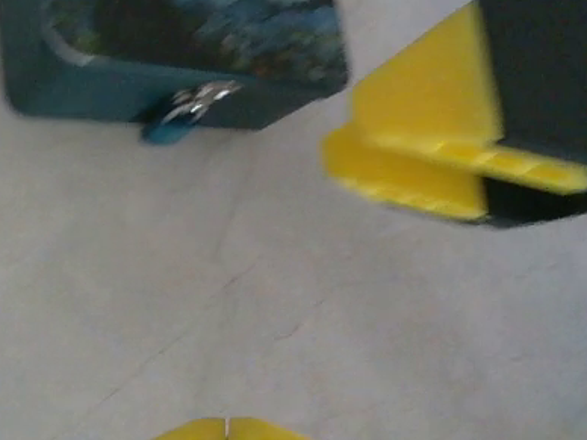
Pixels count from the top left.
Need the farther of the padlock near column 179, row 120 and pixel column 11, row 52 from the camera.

padlock near column 179, row 120

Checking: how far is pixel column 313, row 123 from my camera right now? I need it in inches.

16.5

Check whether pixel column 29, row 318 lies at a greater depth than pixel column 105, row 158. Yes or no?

no

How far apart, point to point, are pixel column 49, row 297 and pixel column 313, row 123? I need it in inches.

8.8

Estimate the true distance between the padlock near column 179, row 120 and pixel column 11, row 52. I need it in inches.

3.5

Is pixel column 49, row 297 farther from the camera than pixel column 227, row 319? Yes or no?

no

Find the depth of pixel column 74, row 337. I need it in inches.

10.9

